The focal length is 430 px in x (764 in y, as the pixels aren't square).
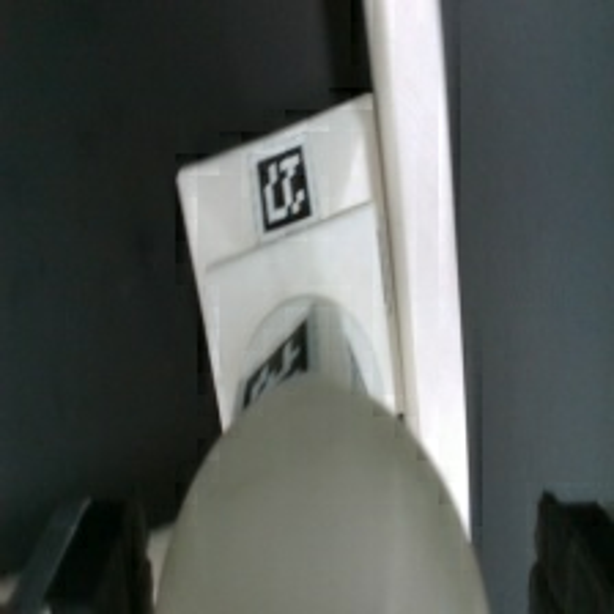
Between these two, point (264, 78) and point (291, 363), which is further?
point (264, 78)

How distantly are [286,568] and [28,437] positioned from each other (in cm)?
18.5

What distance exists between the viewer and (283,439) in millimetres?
77

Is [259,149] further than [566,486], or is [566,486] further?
[566,486]

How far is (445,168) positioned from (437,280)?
2.6cm

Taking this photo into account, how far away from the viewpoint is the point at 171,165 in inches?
7.40

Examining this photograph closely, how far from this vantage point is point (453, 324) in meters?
0.180

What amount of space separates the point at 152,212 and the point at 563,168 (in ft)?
0.621

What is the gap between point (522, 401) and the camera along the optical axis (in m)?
0.221

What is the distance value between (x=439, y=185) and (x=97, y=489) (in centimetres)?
17.5

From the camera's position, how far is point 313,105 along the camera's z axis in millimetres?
190

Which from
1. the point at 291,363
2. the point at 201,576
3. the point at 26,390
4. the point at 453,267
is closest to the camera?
the point at 201,576

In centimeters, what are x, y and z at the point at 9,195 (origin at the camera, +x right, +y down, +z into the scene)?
(-12.8, -2.5, 18.4)

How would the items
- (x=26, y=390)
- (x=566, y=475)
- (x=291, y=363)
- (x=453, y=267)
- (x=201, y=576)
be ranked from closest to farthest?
(x=201, y=576), (x=291, y=363), (x=453, y=267), (x=26, y=390), (x=566, y=475)

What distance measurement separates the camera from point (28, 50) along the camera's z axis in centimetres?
17.6

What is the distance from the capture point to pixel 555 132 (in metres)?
0.201

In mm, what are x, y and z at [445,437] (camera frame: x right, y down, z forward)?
(58, 33, 188)

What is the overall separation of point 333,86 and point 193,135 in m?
0.062

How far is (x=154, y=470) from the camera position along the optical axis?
0.687 feet

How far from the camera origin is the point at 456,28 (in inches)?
7.48

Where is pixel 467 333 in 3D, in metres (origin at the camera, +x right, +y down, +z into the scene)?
(0.076, 0.009, 0.213)

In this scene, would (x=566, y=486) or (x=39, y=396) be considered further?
(x=566, y=486)
